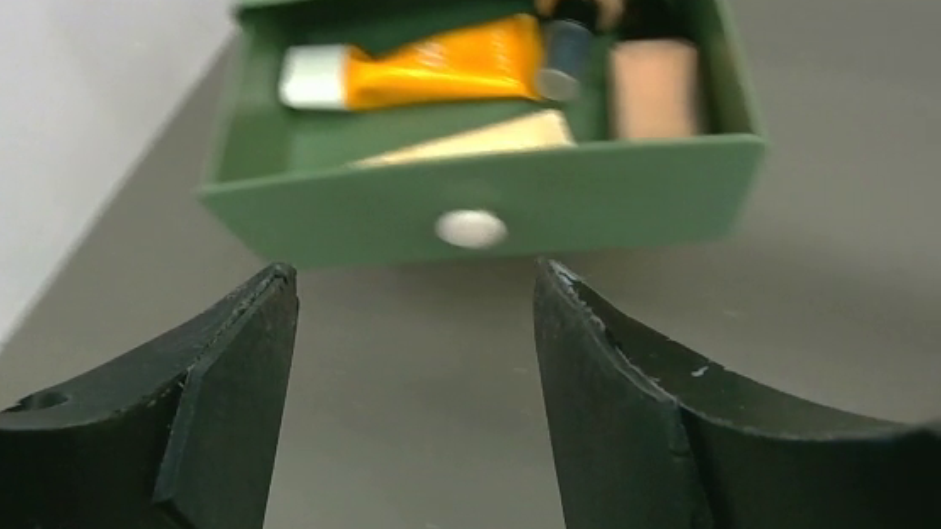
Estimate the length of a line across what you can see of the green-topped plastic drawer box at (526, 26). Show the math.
Real size ≈ 18.8 cm
Edge pixels: (241, 26), (729, 26)
Size in the image = 729 - 241 = 488 px
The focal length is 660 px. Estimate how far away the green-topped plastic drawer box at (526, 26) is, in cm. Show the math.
Depth = focal length × real size / size in the image = 660 × 18.8 / 488 = 25.4 cm
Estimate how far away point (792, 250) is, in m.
0.378
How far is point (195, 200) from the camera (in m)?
0.514
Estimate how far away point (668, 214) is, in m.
0.222
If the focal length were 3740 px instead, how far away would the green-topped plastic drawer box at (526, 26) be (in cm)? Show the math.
Depth = focal length × real size / size in the image = 3740 × 18.8 / 488 = 144.1 cm
